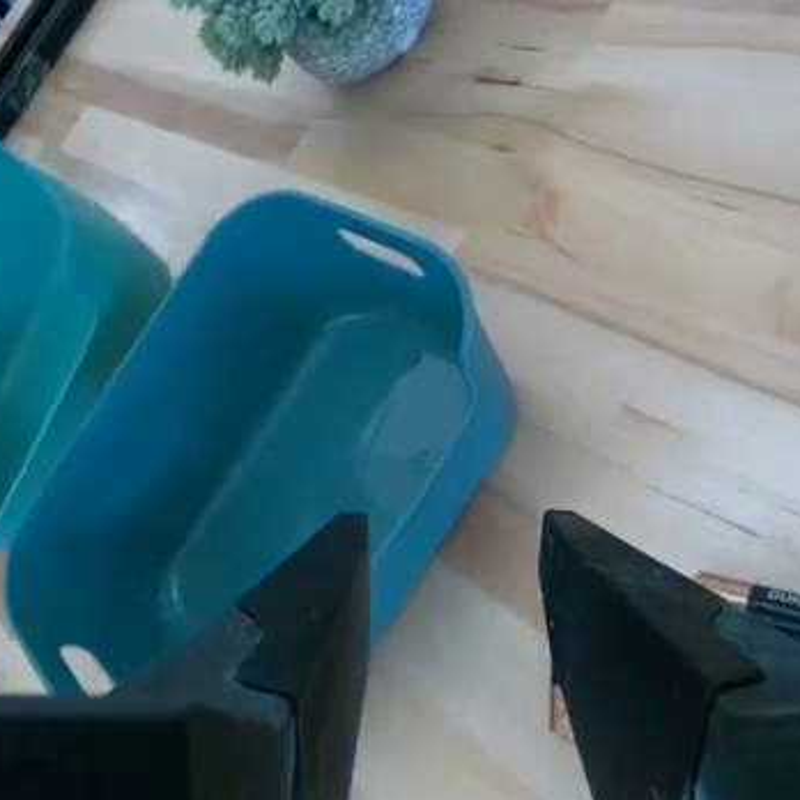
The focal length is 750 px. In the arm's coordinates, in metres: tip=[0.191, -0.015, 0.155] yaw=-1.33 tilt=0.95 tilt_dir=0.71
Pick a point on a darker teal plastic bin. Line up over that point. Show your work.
Darker teal plastic bin: at (306, 403)
Spot straight below the gripper: (696, 673)
Error right in the image ≈ -0.153 m
Error up in the image ≈ 0.133 m
Image right, in the arm's axes = (cos(yaw), sin(yaw)) = (cos(-1.33), sin(-1.33)) = (0.238, -0.971)
Image up, in the arm's axes = (-sin(yaw), cos(yaw)) = (0.971, 0.238)
Move = error right * image right + error up * image up = -0.153 * (0.238, -0.971) + 0.133 * (0.971, 0.238) = (0.093, 0.180) m
Goal = tip + move = (0.191, -0.015) + (0.093, 0.180) = (0.284, 0.165) m
Length of the move = sqrt(0.093^2 + 0.180^2) = 0.203 m
Lined up already (within 0.02 m)? 0.203 >= 0.02, so no
